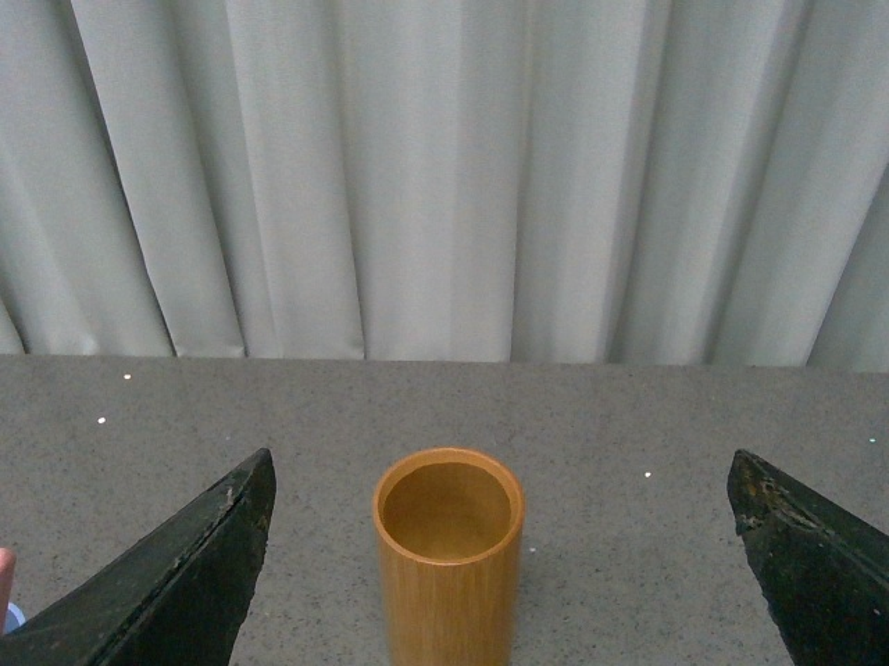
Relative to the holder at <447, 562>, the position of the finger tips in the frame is higher.
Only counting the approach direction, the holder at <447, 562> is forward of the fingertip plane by 0.10 meters.
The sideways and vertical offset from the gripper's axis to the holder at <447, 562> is 0.01 meters left and 0.15 meters down.
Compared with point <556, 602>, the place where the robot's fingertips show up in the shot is higher.
